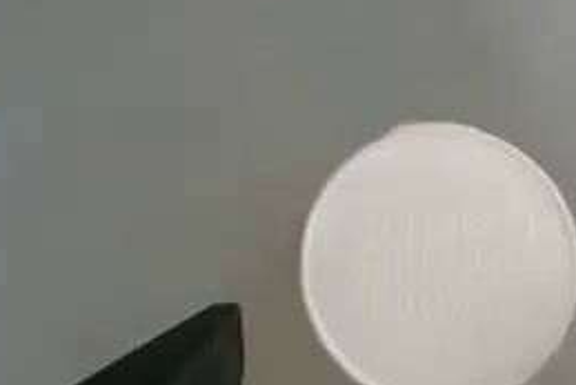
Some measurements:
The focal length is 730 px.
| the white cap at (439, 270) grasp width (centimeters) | 4 |
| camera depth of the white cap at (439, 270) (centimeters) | 10 |
